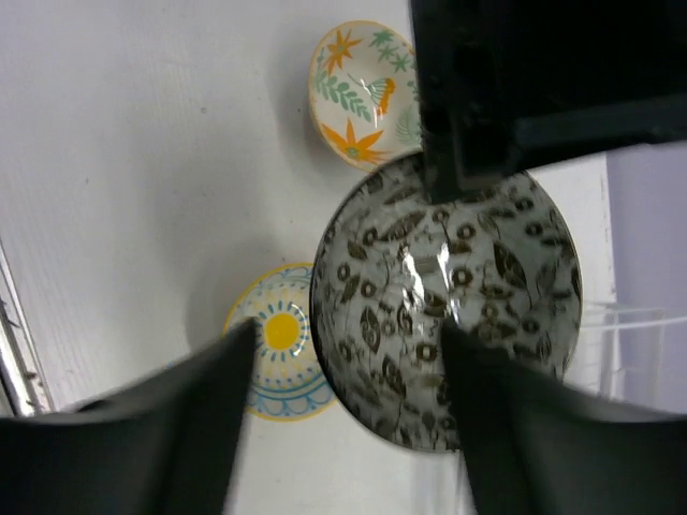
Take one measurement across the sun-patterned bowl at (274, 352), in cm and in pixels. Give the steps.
True size ≈ 11.4 cm
Edge pixels: (263, 275), (289, 419)
Size in pixels = sqrt((289 - 263)^2 + (419 - 275)^2) = 146 px
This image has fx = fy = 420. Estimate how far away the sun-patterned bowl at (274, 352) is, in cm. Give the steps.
Distance from the camera = focal length * true size / size in pixels = 420 * 11.4 / 146 = 32.8 cm
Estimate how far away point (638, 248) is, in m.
0.621
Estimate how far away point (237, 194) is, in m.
0.344
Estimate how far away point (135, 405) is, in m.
0.074
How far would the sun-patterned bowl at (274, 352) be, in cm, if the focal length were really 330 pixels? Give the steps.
Distance from the camera = focal length * true size / size in pixels = 330 * 11.4 / 146 = 25.8 cm
